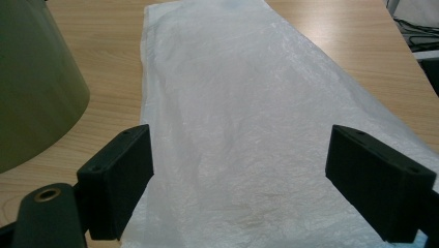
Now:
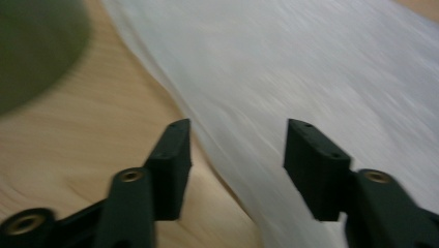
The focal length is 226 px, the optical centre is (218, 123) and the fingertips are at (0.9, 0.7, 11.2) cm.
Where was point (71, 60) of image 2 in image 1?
[70, 124]
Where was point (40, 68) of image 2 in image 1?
[44, 132]
